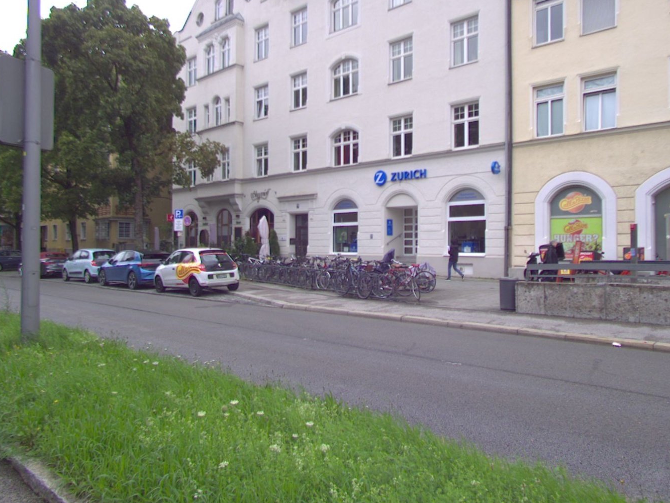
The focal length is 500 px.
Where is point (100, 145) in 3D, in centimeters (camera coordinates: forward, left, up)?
(2321, 1078, 475)

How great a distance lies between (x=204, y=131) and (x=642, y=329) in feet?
97.9

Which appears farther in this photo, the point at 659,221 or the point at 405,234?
the point at 405,234

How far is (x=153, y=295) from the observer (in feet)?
60.1

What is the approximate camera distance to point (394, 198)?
77.3 feet

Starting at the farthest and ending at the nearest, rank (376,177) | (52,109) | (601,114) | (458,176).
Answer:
(376,177), (458,176), (601,114), (52,109)

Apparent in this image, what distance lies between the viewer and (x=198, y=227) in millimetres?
34655

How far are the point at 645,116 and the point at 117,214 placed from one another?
1595 inches

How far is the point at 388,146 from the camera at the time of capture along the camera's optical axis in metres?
23.7

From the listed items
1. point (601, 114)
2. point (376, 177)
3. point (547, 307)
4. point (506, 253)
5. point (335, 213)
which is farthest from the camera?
point (335, 213)

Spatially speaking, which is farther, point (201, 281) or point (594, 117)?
point (594, 117)

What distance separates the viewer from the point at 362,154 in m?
24.7

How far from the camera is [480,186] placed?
20.4 meters

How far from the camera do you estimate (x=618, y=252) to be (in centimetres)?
1693

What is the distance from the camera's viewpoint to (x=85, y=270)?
23248mm

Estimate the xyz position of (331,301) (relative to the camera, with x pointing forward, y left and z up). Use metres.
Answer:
(14.20, 0.08, -1.35)

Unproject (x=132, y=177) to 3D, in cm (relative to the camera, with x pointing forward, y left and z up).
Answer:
(2585, 1034, 367)

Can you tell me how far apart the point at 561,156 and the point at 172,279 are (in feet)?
48.1

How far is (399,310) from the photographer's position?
12.1 metres

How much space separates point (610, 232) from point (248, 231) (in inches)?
805

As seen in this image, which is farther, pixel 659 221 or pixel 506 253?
pixel 506 253

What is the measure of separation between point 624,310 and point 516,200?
10452 mm

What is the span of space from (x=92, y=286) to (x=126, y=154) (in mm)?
6835
